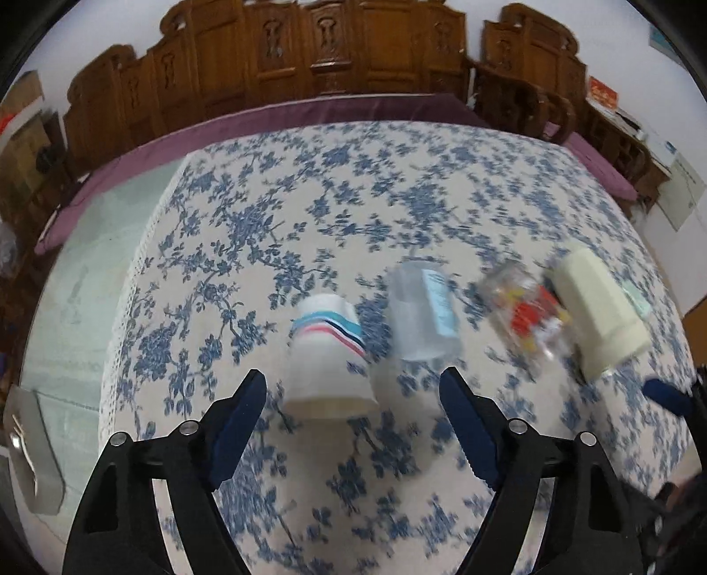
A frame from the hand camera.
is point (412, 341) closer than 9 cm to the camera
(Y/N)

N.

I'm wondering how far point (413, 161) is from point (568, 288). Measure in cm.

30.8 cm.

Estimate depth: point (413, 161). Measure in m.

0.398 m.

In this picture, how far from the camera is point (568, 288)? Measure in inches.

8.9 in.

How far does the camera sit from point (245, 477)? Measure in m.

0.183 m.

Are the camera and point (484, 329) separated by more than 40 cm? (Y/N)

N.

